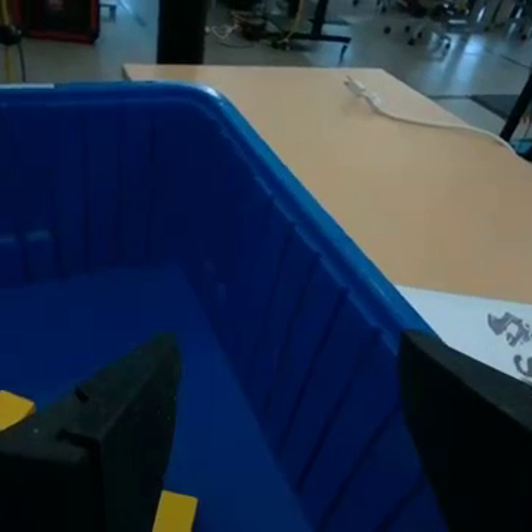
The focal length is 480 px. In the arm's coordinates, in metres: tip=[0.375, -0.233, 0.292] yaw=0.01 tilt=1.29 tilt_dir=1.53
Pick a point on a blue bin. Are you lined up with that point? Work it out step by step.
Blue bin: pixel (58, 164)
Spot straight below the gripper: below the image
Error right in the image ~ -0.157 m
Error up in the image ~ 0.329 m
Image right, in the arm's axes = (cos(yaw), sin(yaw)) = (cos(0.01), sin(0.01)) = (1.000, 0.010)
Image up, in the arm's axes = (-sin(yaw), cos(yaw)) = (-0.010, 1.000)
Move = error right * image right + error up * image up = -0.157 * (1.000, 0.010) + 0.329 * (-0.010, 1.000) = (-0.160, 0.327) m
Goal = tip + move = (0.375, -0.233) + (-0.160, 0.327) = (0.215, 0.094) m
Length of the move = sqrt((-0.160)**2 + 0.327**2) = 0.364 m
Lined up (within 0.02 m)? 0.364 >= 0.02, so no
